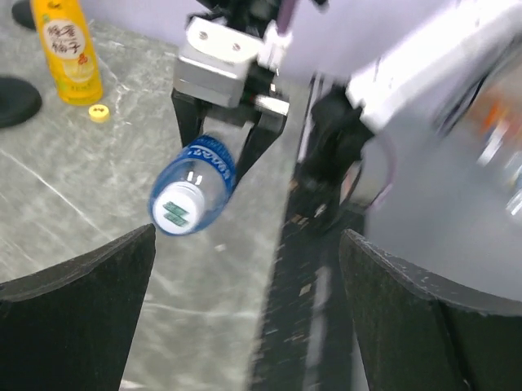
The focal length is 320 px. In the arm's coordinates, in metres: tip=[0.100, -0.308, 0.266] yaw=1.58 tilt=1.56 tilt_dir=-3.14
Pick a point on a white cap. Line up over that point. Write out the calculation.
White cap: pixel (178, 208)
Going straight down, the gripper lands at: (205, 357)
Gap right in the image ≈ -0.038 m
Gap up in the image ≈ 0.040 m
Image right, in the arm's axes = (cos(yaw), sin(yaw)) = (cos(1.58), sin(1.58)) = (-0.009, 1.000)
Image up, in the arm's axes = (-sin(yaw), cos(yaw)) = (-1.000, -0.009)
Move = gap right * image right + gap up * image up = -0.038 * (-0.009, 1.000) + 0.040 * (-1.000, -0.009) = (-0.040, -0.038) m
Goal = tip + move = (0.100, -0.308) + (-0.040, -0.038) = (0.060, -0.346) m
Length of the move = sqrt((-0.040)^2 + (-0.038)^2) = 0.055 m
Lined up already (within 0.02 m)? 0.055 >= 0.02, so no
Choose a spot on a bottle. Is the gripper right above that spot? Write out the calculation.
Bottle: pixel (60, 22)
Going straight down, the gripper lands at: (205, 357)
Gap right in the image ≈ -0.242 m
Gap up in the image ≈ 0.354 m
Image right, in the arm's axes = (cos(yaw), sin(yaw)) = (cos(1.58), sin(1.58)) = (-0.009, 1.000)
Image up, in the arm's axes = (-sin(yaw), cos(yaw)) = (-1.000, -0.009)
Move = gap right * image right + gap up * image up = -0.242 * (-0.009, 1.000) + 0.354 * (-1.000, -0.009) = (-0.352, -0.245) m
Goal = tip + move = (0.100, -0.308) + (-0.352, -0.245) = (-0.252, -0.553) m
Length of the move = sqrt((-0.352)^2 + (-0.245)^2) = 0.429 m
Lined up (within 0.02 m)? 0.429 >= 0.02, so no
